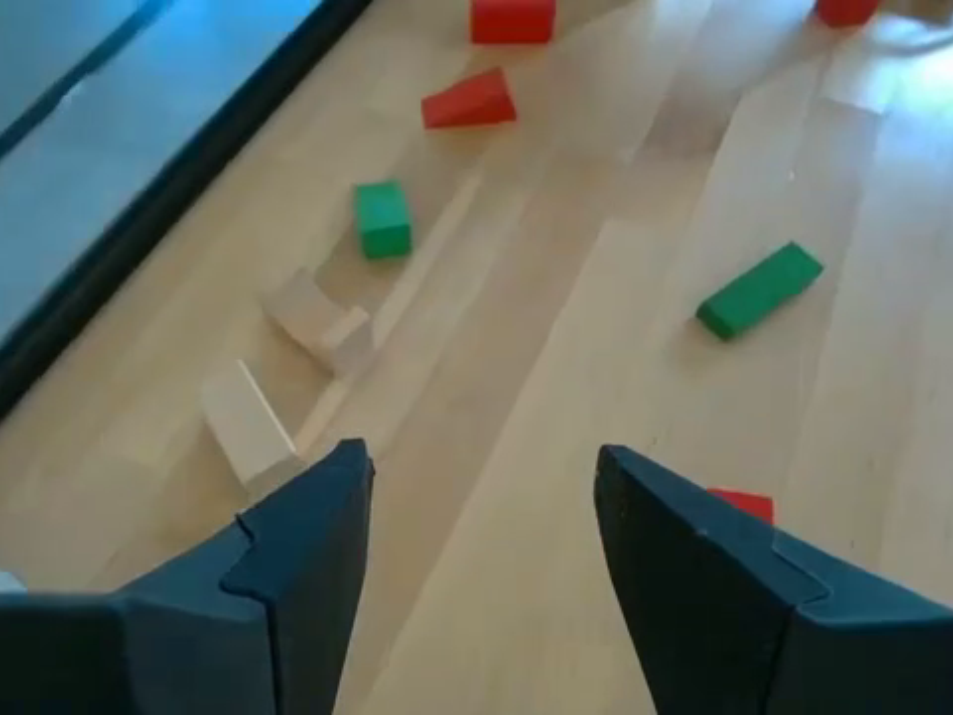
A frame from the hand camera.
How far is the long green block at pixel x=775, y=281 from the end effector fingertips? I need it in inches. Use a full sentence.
The distance from the fingertips to the long green block at pixel x=775, y=281 is 13.0 in.

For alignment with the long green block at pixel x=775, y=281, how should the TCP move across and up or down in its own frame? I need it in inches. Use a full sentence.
In gripper coordinates, pointing the fingers straight at the long green block at pixel x=775, y=281 calls for a shift of 7.5 in to the right and 1.0 in down.

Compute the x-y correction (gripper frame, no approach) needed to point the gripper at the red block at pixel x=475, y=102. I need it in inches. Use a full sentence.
In the end effector's frame, pointing the fingers straight at the red block at pixel x=475, y=102 calls for a shift of 0.9 in to the right and 2.9 in up.

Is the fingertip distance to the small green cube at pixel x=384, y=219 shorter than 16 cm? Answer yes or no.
No.

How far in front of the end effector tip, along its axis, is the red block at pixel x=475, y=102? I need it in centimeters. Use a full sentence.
Ignoring sideways offset, the red block at pixel x=475, y=102 is ahead of the fingertips along the gripper's axis by 38.4 cm.

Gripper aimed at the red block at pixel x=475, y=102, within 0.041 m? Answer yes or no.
No.

